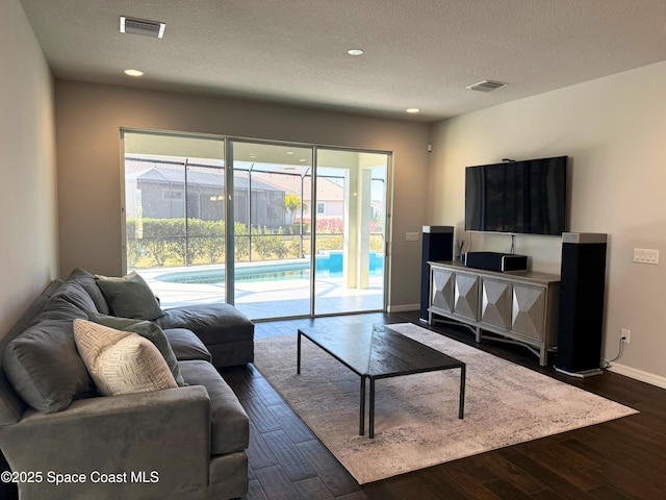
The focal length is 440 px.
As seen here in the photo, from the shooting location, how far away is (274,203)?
557 cm

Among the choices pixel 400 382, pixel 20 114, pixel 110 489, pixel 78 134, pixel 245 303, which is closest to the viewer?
pixel 110 489

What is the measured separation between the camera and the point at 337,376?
3.70m

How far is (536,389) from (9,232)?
12.4 feet

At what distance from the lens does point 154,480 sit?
1.85m

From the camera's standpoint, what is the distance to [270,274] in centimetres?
568

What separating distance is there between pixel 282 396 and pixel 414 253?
3.63 m

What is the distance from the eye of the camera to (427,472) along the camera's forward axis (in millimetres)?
2369

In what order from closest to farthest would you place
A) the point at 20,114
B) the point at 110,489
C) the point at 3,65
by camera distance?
the point at 110,489 → the point at 3,65 → the point at 20,114

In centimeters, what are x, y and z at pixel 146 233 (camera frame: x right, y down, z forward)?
(-210, -18, 495)

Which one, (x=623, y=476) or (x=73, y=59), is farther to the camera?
(x=73, y=59)

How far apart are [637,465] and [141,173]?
16.4ft

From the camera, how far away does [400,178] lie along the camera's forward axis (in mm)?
6195

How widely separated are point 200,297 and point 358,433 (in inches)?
124

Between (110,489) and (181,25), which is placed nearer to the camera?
(110,489)

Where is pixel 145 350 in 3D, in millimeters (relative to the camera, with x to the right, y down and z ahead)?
(-810, 433, 1900)

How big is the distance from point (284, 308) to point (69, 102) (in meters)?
3.33

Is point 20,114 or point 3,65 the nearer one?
point 3,65

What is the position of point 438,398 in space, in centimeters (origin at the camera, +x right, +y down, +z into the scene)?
(79, 111, 329)

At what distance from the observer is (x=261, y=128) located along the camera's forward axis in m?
5.30

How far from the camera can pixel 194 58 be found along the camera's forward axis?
376cm

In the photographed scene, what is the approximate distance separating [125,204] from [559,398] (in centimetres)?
456

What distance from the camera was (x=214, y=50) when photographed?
3549mm
